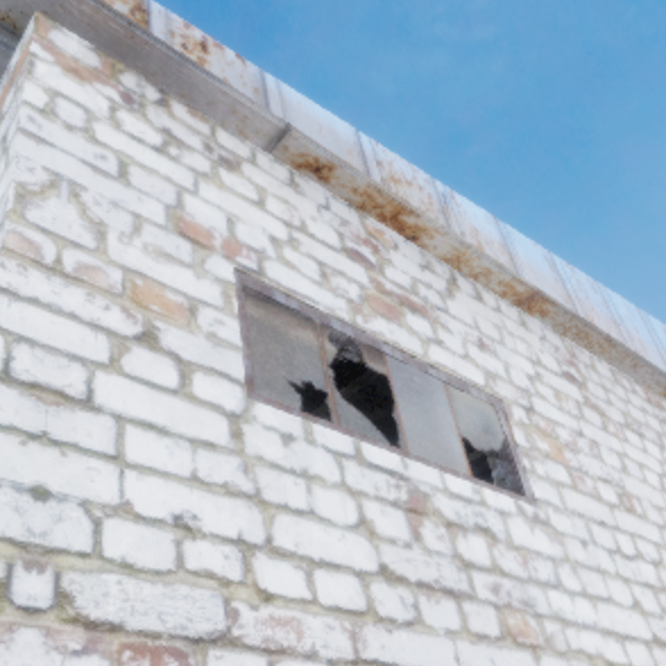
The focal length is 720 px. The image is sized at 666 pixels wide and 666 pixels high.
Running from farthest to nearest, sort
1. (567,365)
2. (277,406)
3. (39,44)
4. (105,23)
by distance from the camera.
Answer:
(567,365) > (105,23) > (39,44) > (277,406)

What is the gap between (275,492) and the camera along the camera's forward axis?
12.5 ft

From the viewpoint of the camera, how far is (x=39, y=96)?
171 inches

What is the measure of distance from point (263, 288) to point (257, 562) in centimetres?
205

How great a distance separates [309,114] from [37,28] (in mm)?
2274

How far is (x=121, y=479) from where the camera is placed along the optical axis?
313 cm

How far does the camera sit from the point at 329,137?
248 inches

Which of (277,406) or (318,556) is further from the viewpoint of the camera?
(277,406)

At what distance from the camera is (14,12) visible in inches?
191

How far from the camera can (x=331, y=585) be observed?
12.1 feet

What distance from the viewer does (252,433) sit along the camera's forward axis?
3.94 m

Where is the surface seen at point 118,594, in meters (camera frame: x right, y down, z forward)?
(-0.88, 1.07, 2.78)

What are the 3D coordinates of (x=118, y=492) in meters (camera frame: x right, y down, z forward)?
(-0.96, 0.71, 3.08)

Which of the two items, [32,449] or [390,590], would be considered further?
[390,590]

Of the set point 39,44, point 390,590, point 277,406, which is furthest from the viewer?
point 39,44

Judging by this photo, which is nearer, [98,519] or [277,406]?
[98,519]

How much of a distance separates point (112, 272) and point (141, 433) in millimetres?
1005

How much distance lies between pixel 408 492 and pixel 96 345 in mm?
2253

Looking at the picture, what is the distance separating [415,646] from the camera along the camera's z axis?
12.7 feet

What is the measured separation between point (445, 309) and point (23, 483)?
461cm

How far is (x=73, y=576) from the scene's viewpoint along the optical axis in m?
2.68

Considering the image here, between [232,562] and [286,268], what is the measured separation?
2.45m

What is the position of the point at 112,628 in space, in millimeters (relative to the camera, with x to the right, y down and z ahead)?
(-874, 1172, 2670)
